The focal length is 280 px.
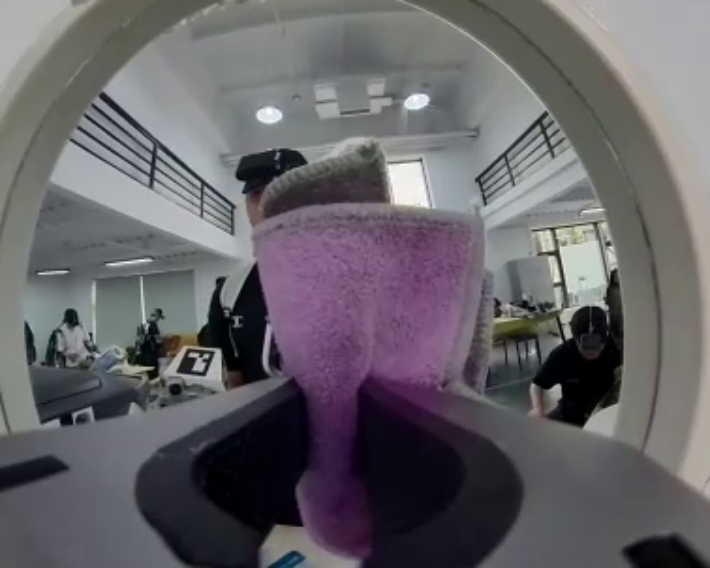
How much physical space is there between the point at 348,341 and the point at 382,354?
1.4cm

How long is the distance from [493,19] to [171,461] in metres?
0.273

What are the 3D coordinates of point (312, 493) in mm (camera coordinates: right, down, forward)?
(-16, 89, 108)

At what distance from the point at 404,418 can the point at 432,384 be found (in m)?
0.026

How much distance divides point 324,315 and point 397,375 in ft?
0.116

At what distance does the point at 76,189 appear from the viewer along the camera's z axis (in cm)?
178.4

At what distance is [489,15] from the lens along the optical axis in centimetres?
13.8

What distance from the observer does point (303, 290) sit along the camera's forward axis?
98 millimetres

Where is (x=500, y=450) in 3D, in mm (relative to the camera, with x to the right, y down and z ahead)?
(35, 41, 62)

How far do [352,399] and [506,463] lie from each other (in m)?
0.056

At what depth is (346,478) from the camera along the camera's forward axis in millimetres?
108

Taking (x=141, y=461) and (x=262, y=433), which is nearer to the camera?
(x=141, y=461)

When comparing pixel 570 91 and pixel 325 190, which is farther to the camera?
pixel 570 91

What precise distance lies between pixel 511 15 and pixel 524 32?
1.4 cm

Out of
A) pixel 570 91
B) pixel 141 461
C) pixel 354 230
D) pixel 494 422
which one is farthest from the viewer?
pixel 570 91

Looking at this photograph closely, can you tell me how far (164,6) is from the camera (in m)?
0.135

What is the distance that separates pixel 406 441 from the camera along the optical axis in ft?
0.274

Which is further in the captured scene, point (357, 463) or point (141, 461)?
point (357, 463)

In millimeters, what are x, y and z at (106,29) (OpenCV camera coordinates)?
(-190, -189, 117)

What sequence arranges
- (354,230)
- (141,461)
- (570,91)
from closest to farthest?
(141,461), (354,230), (570,91)

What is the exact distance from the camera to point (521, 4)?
116 mm

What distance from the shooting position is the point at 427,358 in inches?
4.18

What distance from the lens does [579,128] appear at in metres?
0.145
